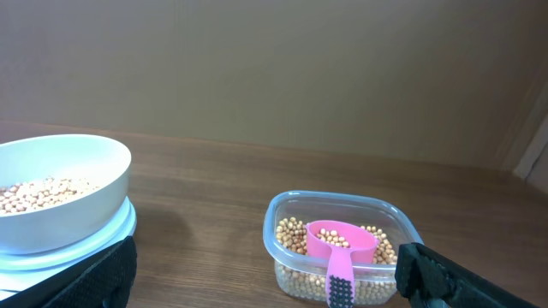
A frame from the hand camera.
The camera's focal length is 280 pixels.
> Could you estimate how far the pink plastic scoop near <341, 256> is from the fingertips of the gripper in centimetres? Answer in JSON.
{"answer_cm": 17.7}
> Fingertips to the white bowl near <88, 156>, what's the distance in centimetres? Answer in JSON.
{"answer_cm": 36.0}
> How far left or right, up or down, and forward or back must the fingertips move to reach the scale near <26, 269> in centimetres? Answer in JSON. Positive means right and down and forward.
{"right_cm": -23.0, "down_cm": 13.5, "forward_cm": 11.6}
